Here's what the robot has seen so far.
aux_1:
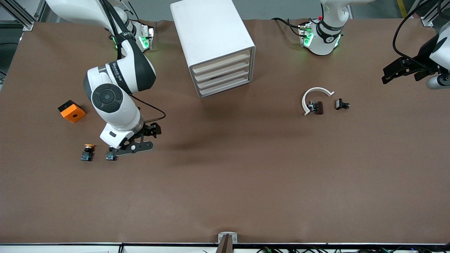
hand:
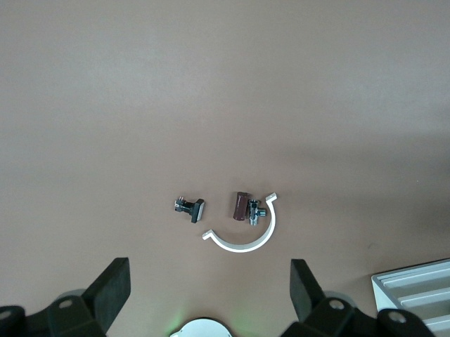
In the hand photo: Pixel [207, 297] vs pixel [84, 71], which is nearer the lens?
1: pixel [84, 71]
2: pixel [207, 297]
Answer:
1
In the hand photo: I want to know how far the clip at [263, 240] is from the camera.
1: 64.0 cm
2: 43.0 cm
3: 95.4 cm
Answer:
1
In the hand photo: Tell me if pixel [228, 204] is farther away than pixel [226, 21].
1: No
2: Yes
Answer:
2
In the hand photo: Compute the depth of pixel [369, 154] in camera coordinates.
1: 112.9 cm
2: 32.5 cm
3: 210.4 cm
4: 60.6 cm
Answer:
4
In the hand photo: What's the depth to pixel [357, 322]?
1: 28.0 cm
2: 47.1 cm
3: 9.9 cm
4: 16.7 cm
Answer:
3
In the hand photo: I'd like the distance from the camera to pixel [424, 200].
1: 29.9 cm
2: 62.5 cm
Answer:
2
